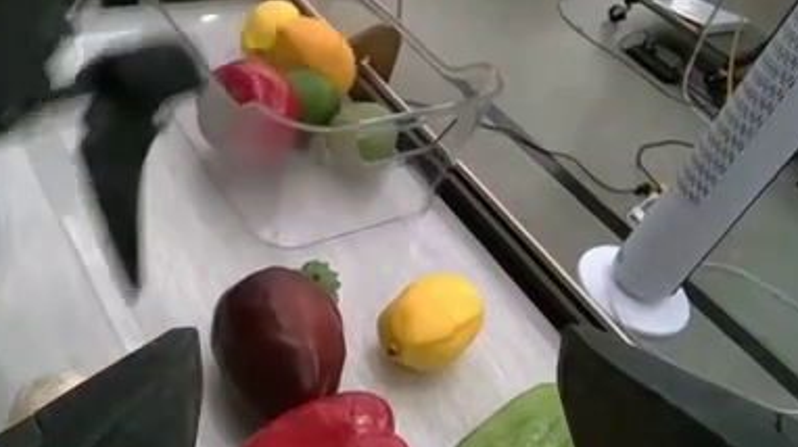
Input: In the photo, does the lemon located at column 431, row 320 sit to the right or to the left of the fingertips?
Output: right
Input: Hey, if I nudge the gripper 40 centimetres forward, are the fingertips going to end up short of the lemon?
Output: no
